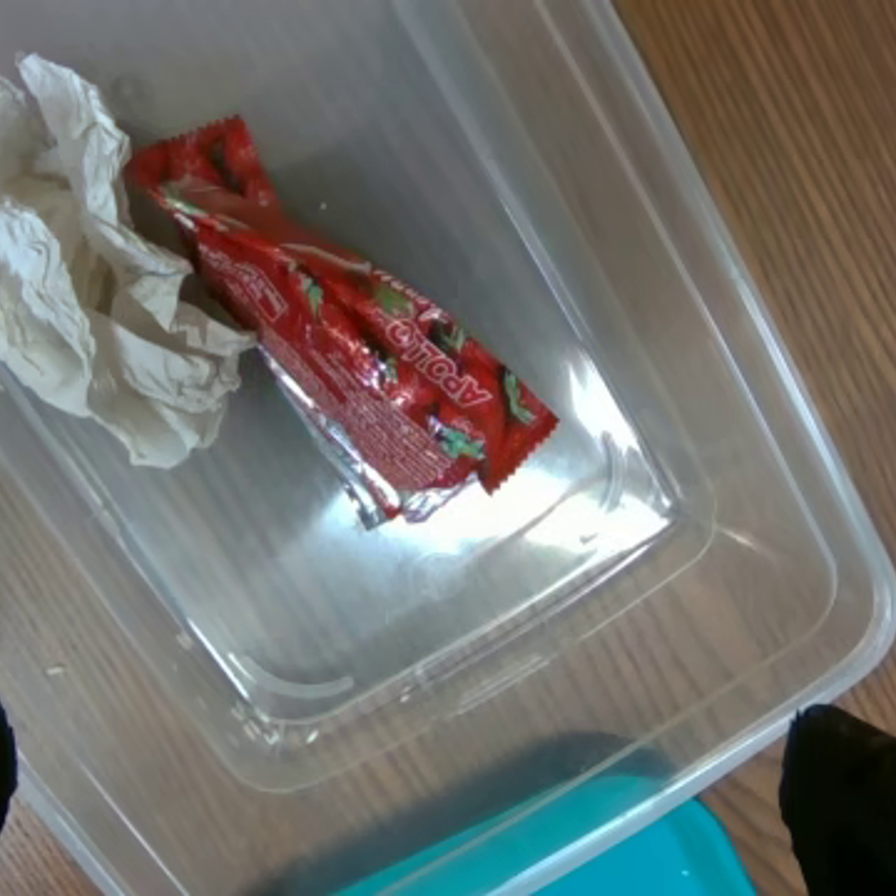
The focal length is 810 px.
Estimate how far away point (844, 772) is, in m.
0.083
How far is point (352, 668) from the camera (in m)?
0.286
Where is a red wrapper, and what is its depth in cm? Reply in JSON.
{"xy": [429, 421], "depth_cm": 22.5}
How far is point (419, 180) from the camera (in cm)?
25.8
